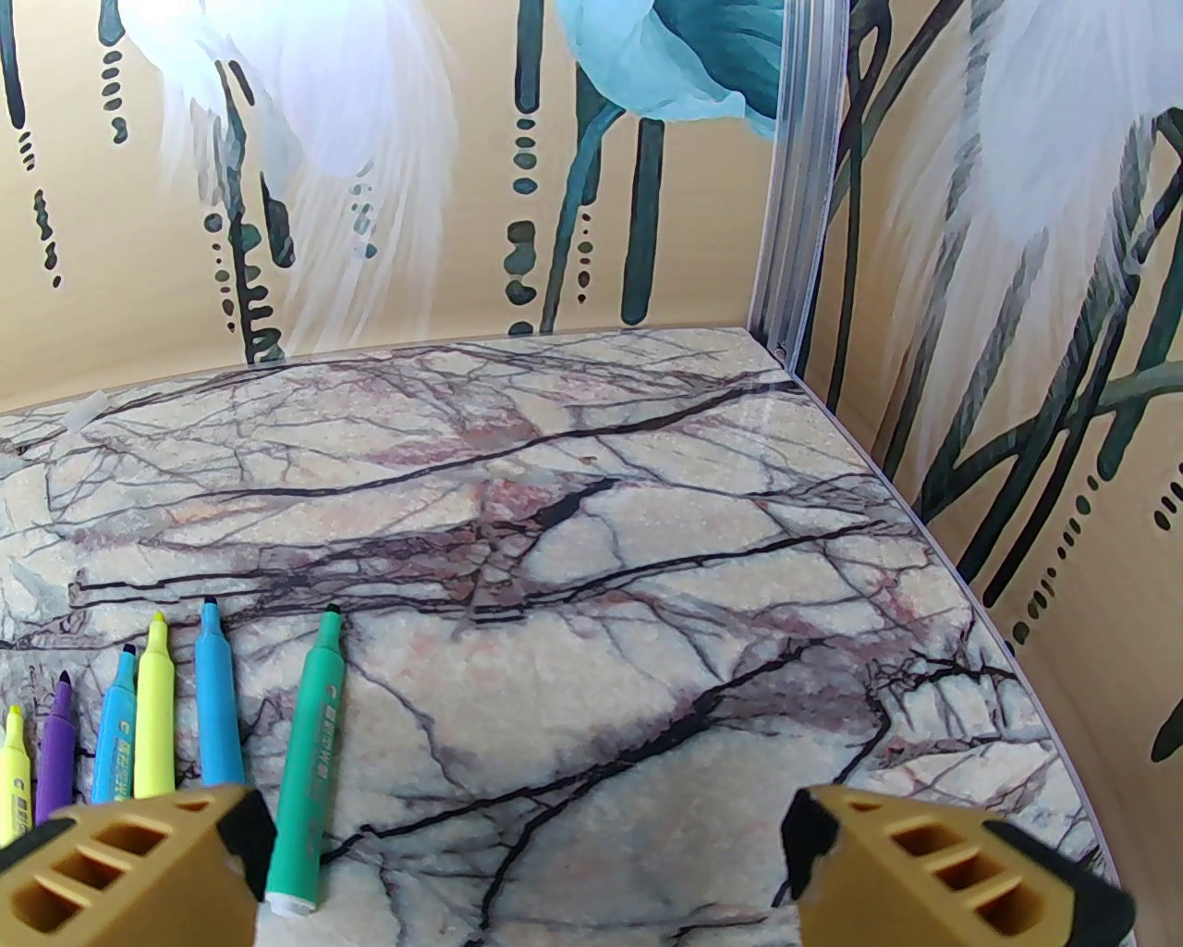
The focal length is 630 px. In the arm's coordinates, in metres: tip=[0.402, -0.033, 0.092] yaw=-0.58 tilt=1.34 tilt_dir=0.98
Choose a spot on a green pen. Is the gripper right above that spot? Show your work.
Green pen: at (293, 879)
Spot straight below the gripper: (536, 892)
Gap right in the picture ≈ -0.070 m
Gap up in the picture ≈ -0.006 m, after correcting for the viewing angle (in raw pixels, the point is above the landing spot)
Picture right, in the arm's axes = (cos(yaw), sin(yaw)) = (cos(-0.58), sin(-0.58)) = (0.836, -0.548)
Picture up, in the arm's axes = (-sin(yaw), cos(yaw)) = (0.548, 0.836)
Move = gap right * picture right + gap up * picture up = -0.070 * (0.836, -0.548) + (-0.006) * (0.548, 0.836) = (-0.062, 0.033) m
Target = tip + move = (0.402, -0.033) + (-0.062, 0.033) = (0.340, 0.000) m
Length of the move = sqrt((-0.062)^2 + 0.033^2) = 0.070 m
Lined up (within 0.02 m)? 0.070 >= 0.02, so no
